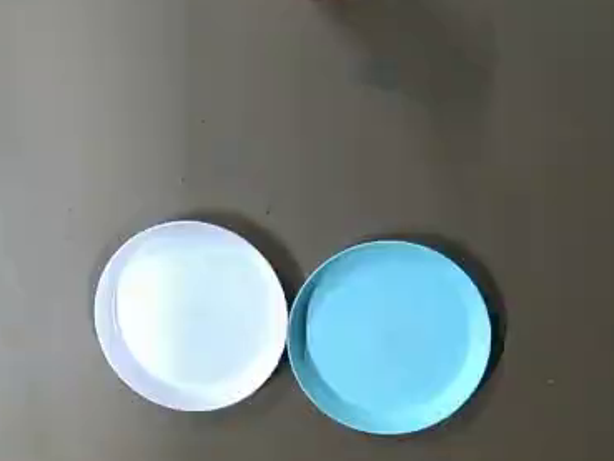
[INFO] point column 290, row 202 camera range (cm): 59.3
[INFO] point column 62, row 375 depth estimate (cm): 62.9
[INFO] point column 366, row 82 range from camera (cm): 57.5
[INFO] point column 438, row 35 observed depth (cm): 56.7
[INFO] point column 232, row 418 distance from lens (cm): 62.7
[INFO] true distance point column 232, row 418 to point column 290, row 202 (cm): 22.1
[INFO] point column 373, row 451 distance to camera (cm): 62.4
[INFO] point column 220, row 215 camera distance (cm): 59.8
